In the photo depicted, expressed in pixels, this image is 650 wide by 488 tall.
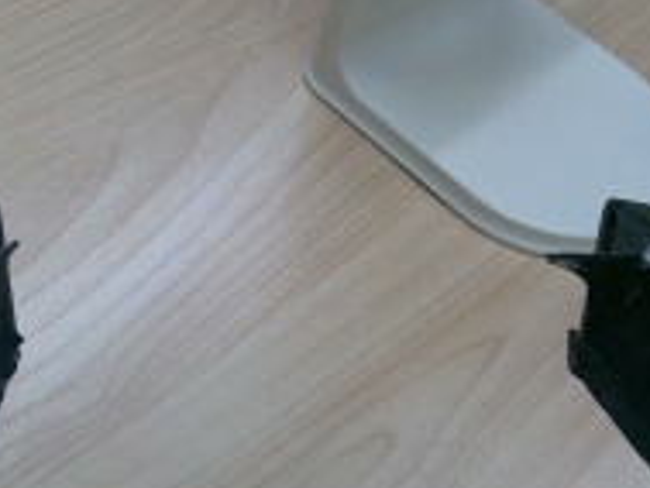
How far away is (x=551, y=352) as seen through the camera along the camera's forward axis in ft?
0.776

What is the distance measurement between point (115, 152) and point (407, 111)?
102mm

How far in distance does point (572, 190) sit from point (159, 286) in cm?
14.1

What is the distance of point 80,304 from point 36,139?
0.065 metres

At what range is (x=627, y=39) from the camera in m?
0.329

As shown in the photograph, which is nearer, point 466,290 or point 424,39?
point 466,290

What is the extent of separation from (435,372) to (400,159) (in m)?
0.078

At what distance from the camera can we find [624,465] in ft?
0.721

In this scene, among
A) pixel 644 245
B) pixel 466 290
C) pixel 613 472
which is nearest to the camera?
pixel 644 245

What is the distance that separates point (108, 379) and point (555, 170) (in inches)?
6.45

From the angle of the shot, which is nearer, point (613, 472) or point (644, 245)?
point (644, 245)

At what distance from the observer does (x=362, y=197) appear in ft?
0.837

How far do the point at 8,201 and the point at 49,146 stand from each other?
2.5 cm

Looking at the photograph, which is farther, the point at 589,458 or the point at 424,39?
the point at 424,39

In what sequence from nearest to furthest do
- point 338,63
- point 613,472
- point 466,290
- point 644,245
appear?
point 644,245 → point 613,472 → point 466,290 → point 338,63

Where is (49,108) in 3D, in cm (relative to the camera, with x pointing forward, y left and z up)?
(25.1, 9.5, 4.7)

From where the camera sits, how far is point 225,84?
0.273 m

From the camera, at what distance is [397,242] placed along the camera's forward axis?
248mm

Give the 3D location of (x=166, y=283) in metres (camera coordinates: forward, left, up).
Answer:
(0.223, 0.048, -0.012)

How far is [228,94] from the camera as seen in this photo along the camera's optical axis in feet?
0.886

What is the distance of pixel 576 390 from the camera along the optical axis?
231 millimetres

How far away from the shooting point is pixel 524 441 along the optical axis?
0.218 m

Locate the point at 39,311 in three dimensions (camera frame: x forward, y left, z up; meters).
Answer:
(0.209, 0.083, -0.019)
